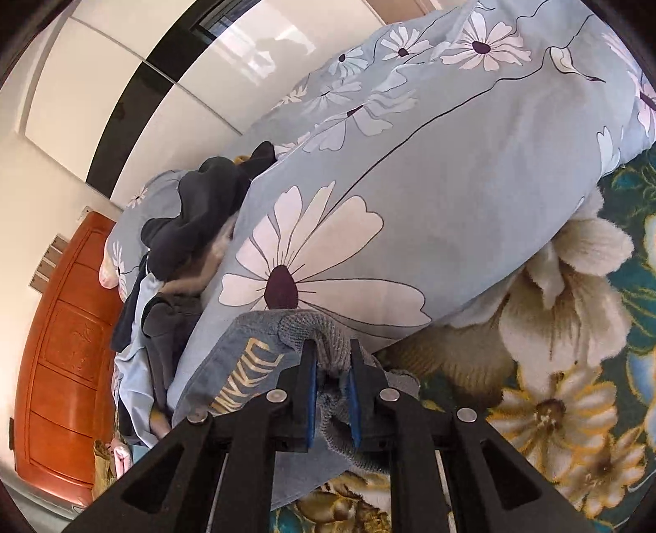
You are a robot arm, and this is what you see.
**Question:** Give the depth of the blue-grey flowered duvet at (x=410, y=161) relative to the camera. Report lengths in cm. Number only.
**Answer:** 16.6

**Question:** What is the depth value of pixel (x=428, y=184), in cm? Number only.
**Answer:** 15.0

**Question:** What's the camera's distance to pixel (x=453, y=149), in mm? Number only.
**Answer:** 146

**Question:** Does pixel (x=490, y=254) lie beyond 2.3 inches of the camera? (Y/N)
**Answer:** Y

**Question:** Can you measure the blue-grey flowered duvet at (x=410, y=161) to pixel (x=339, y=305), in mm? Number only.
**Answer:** 114

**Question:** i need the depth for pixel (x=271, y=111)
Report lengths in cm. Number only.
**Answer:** 80.4

